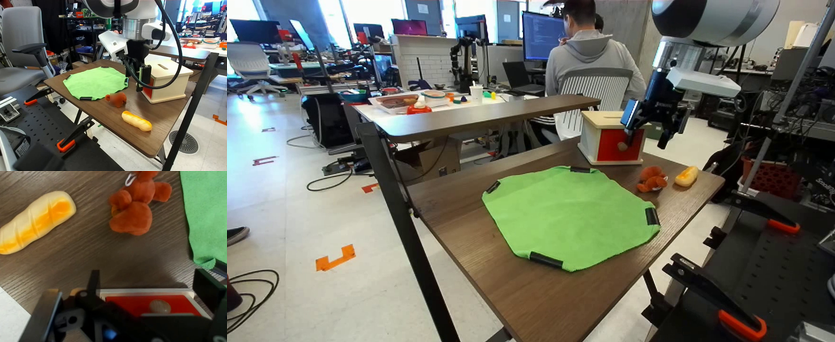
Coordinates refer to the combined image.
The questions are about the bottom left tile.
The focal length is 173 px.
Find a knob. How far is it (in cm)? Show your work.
Location: (160, 306)
Endpoints: (149, 306), (170, 306)
Apparent size = 170 − 149 = 21 px
Real size ≈ 2.4 cm
Depth = focal length × real size / apparent size = 173 × 2.4 / 21 = 19.8 cm
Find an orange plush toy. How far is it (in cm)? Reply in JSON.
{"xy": [132, 218], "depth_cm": 17.7}
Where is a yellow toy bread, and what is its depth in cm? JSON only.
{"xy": [34, 223], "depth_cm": 18.2}
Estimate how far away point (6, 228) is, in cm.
18.5
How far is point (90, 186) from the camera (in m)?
0.201
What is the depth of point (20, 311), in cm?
106.5
